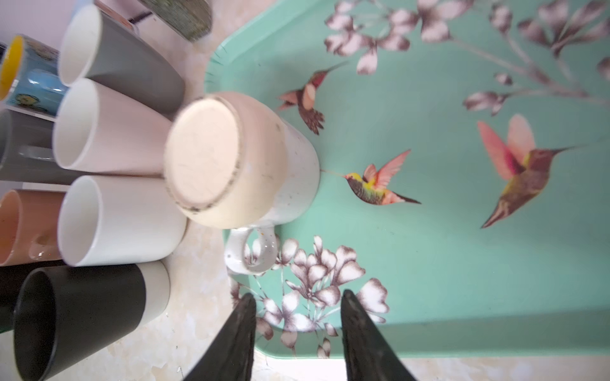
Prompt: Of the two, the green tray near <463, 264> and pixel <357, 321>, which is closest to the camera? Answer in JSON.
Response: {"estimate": "pixel <357, 321>"}

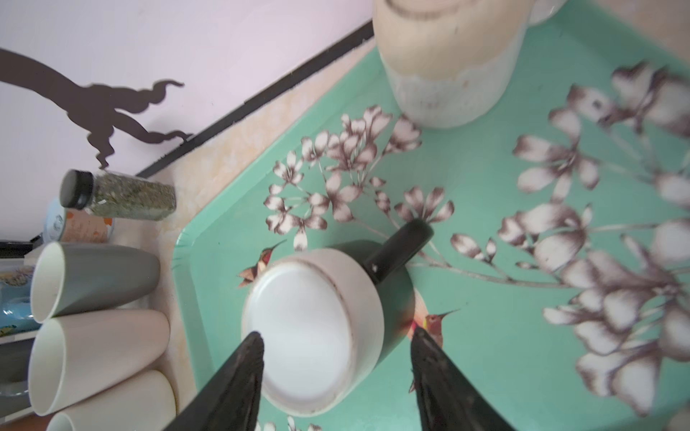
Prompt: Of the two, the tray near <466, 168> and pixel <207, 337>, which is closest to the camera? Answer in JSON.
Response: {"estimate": "tray near <466, 168>"}

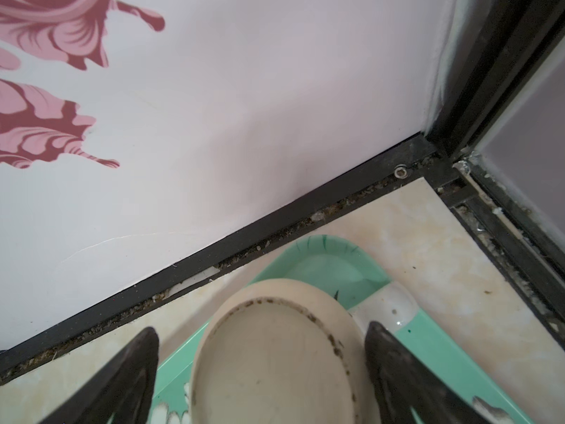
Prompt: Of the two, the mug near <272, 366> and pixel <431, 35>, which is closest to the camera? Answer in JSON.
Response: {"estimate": "mug near <272, 366>"}

